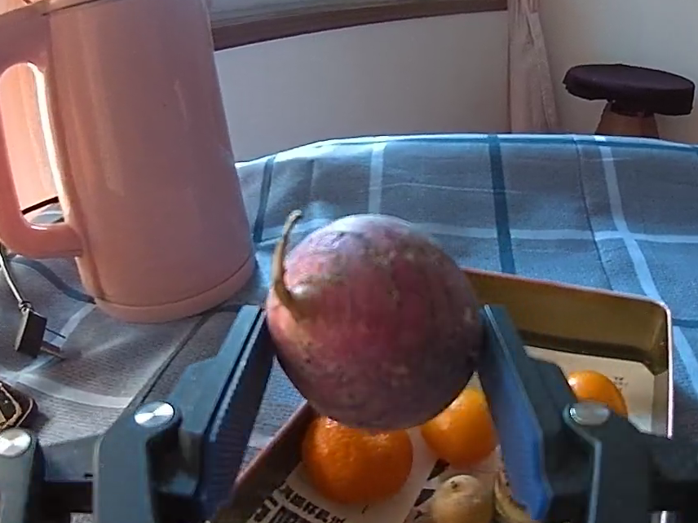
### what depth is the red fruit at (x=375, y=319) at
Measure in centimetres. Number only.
9.3

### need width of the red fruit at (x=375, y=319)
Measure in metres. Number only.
0.046

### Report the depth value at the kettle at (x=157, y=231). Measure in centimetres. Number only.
30.8

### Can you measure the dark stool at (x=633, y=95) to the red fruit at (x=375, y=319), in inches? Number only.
81.8

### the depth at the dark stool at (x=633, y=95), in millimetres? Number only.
1822

